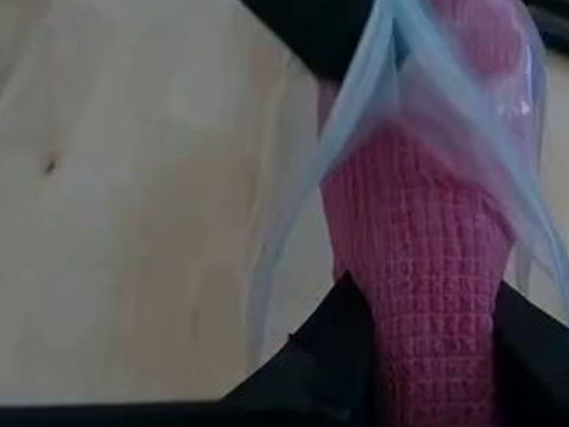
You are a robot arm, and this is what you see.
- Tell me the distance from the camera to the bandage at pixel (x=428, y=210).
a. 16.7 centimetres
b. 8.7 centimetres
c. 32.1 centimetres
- b
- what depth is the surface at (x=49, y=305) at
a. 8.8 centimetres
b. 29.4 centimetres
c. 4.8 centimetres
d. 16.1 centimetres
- b
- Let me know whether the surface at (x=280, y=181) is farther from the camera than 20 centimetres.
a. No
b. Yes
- b
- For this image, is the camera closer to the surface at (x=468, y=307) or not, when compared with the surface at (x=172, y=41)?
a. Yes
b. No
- a
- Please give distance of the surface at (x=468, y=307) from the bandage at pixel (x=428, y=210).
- 1.6 centimetres
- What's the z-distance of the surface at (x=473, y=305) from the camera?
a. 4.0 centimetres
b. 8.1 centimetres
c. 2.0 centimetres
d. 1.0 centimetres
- b
